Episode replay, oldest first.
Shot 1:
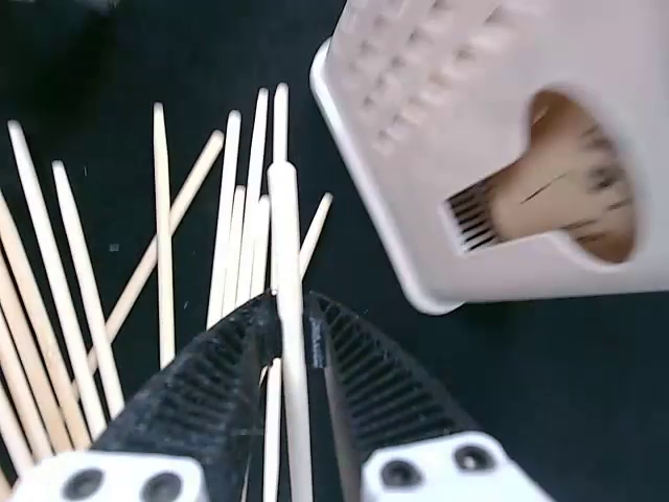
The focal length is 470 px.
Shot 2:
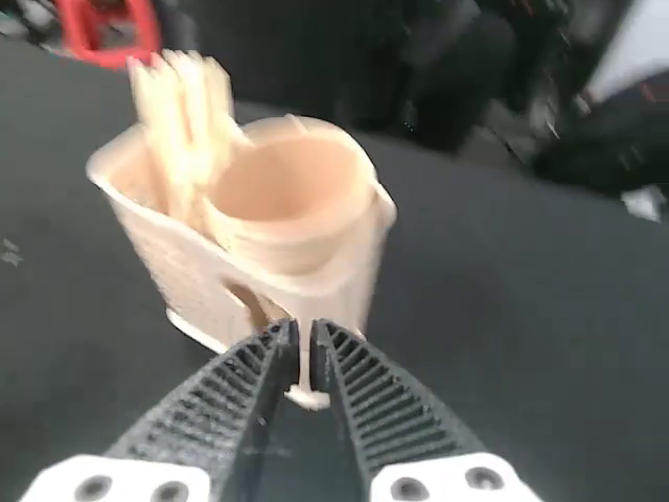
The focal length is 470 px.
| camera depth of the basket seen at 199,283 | 260mm |
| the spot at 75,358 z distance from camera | 340mm |
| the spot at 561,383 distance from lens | 333mm |
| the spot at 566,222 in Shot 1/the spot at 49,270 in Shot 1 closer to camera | the spot at 566,222 in Shot 1 |
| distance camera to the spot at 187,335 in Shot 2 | 350mm |
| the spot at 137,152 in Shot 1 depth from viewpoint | 205mm |
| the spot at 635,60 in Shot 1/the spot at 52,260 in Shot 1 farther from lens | the spot at 52,260 in Shot 1 |
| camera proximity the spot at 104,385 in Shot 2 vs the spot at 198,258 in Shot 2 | the spot at 198,258 in Shot 2 |
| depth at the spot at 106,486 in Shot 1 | 71mm |
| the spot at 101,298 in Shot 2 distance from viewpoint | 367mm |
